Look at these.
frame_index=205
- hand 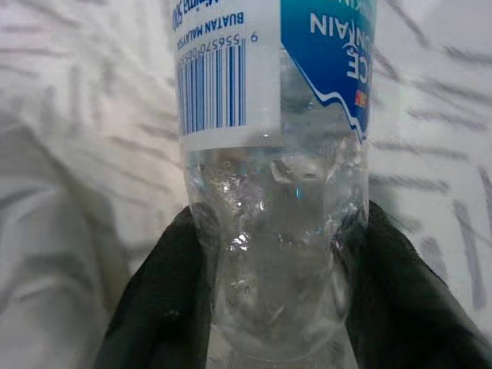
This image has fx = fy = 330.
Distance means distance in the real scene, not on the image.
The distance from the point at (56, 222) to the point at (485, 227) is 14.8 cm.
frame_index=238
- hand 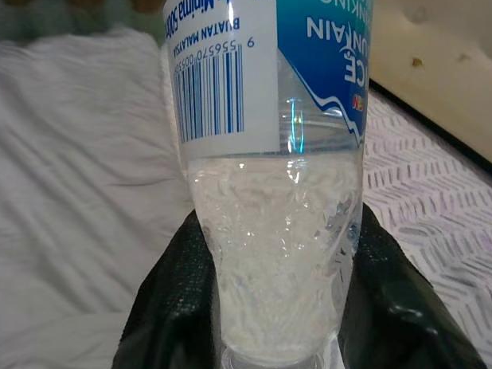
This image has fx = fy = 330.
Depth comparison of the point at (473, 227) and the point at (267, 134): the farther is the point at (473, 227).
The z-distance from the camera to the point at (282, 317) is 7.6 cm.
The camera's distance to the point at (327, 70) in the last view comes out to 6.5 cm.
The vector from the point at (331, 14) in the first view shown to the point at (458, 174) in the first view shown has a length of 7.7 cm.
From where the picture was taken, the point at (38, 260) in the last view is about 35.2 cm away.
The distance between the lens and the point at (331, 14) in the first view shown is 6.9 cm.
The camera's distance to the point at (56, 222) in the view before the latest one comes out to 11.2 cm.
